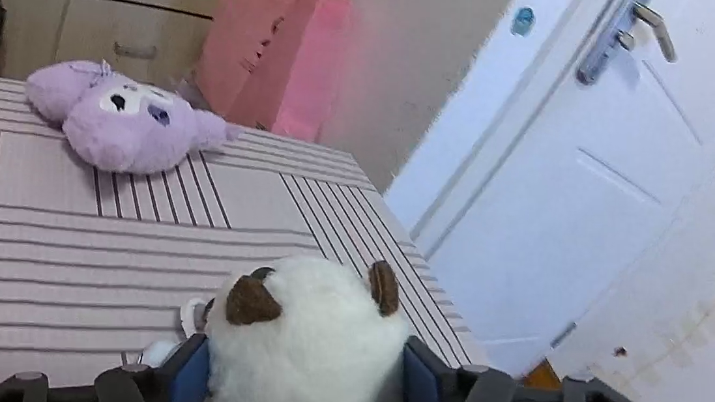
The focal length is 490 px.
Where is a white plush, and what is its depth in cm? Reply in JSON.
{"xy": [307, 387], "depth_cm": 12.4}
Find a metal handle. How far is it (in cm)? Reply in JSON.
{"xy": [644, 14], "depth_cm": 47.2}
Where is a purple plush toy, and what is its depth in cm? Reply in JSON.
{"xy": [118, 123], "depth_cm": 21.7}
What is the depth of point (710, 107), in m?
0.73
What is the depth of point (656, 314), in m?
1.06
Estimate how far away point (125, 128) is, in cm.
21.7
